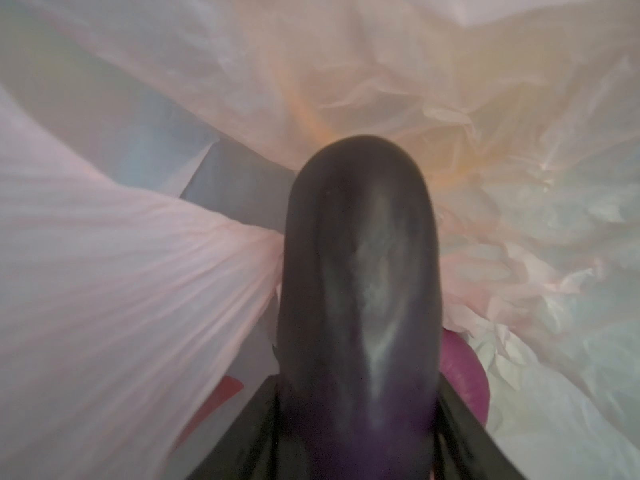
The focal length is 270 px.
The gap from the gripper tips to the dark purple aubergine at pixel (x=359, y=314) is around 46 millimeters.
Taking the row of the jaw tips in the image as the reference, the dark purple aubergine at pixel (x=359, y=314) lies above it.
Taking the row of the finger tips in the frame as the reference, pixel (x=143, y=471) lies below it.
